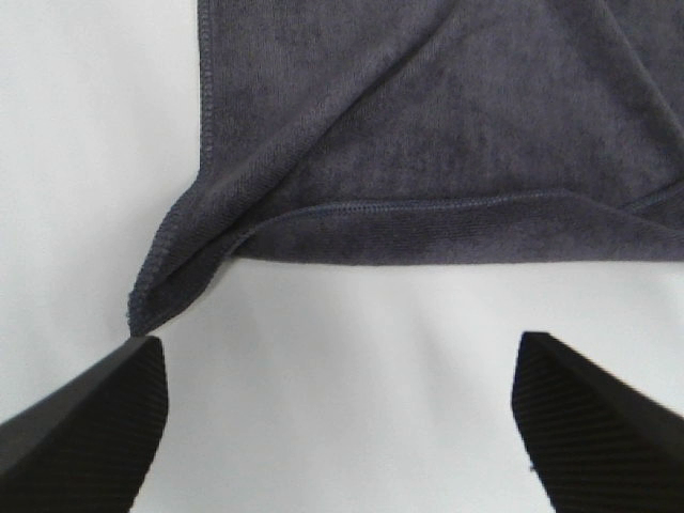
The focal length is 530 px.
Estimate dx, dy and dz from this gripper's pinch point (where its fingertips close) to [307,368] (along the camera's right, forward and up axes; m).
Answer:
(-0.013, 0.087, -0.022)

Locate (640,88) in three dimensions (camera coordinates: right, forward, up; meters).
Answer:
(0.156, 0.276, 0.075)

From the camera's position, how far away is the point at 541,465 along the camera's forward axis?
0.109 m

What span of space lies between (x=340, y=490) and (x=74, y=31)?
221mm

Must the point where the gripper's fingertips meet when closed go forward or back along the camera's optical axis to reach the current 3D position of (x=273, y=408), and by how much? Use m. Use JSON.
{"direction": "forward", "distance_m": 0.080}

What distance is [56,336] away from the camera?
194 mm

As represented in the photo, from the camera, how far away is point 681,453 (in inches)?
2.86

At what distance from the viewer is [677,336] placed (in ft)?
0.811

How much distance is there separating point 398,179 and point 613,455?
0.163 meters

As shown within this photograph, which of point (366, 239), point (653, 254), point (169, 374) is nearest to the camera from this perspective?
point (169, 374)

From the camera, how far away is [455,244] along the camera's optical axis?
0.234 m

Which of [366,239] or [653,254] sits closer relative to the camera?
[366,239]

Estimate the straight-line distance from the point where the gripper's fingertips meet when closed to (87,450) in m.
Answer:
0.054

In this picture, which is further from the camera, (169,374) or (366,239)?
(366,239)

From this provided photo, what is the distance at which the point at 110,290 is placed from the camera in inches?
7.98

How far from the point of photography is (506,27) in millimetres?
278

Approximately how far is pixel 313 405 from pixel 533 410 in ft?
0.361

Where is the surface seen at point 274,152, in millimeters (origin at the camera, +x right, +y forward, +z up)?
(-26, 209, 32)

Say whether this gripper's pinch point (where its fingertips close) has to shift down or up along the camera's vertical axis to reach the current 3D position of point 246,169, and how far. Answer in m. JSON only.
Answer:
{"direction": "up", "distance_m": 0.056}

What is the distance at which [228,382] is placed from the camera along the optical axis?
201 mm

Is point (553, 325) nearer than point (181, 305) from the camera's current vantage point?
No

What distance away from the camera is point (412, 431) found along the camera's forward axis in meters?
0.209

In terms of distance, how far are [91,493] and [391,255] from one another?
0.158m

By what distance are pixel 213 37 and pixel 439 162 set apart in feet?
0.391

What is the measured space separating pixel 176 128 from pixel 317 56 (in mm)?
75

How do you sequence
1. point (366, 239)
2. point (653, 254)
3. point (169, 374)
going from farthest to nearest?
1. point (653, 254)
2. point (366, 239)
3. point (169, 374)

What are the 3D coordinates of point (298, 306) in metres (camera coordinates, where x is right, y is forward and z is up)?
(-0.017, 0.215, -0.030)
